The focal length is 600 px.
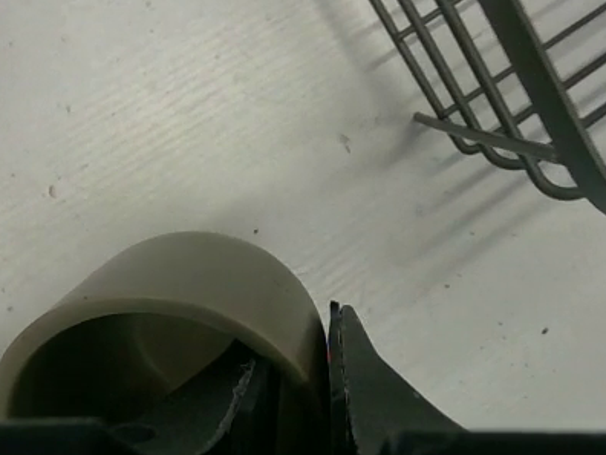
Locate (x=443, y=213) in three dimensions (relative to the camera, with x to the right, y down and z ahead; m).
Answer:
(0.054, -0.005, 0.226)

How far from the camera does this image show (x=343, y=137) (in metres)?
0.22

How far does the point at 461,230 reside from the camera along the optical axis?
0.23 metres

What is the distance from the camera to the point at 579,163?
0.371 ft

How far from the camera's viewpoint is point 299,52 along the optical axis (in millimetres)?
212

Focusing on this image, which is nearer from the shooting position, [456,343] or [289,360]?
[289,360]

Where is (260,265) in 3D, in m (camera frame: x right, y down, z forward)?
(-0.010, 0.009, 0.139)

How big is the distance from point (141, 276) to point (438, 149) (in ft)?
0.46

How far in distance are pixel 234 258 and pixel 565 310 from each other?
16.3 centimetres

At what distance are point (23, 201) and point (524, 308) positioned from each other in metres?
0.19

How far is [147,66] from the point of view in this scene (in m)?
0.20

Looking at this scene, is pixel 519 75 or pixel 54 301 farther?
pixel 54 301

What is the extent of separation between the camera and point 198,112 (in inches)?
8.14

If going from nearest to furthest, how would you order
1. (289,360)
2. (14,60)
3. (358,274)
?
(289,360) → (14,60) → (358,274)

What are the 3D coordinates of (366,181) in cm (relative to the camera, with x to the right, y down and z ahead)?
(2.4, -1.7, 21.9)

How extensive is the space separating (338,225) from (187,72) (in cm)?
7.4

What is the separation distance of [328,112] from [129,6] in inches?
2.93

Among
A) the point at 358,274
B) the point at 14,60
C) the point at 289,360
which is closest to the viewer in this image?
the point at 289,360

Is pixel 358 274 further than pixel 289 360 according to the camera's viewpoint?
Yes

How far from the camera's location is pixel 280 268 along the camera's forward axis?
146 mm

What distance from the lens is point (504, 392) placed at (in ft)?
0.77

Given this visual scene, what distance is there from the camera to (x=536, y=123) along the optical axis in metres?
0.23

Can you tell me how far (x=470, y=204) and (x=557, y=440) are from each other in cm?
20.2
